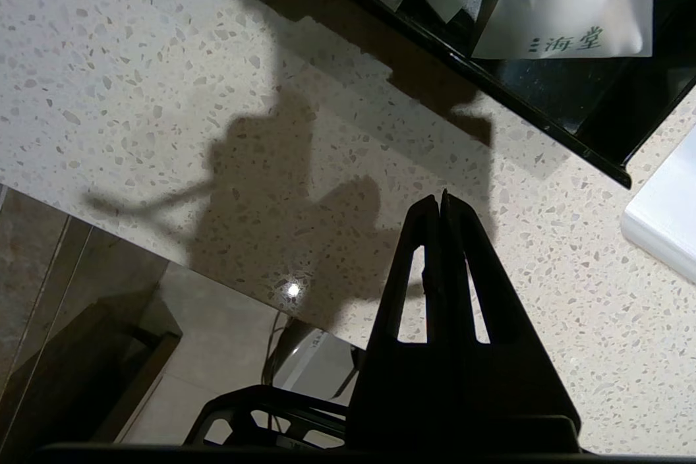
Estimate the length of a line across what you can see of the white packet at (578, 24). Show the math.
Physical size ~ 6.3 cm
Edges: (486, 24), (652, 24)
Size in pixels = 652 - 486 = 166 px
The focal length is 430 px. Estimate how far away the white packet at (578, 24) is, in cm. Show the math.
Distance = focal length * physical size / size in pixels = 430 * 6.3 / 166 = 16.3 cm
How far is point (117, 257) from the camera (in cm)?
72.6
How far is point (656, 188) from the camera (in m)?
0.21
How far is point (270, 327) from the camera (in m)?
1.34
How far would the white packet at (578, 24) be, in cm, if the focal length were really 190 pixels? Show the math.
Distance = focal length * physical size / size in pixels = 190 * 6.3 / 166 = 7.2 cm
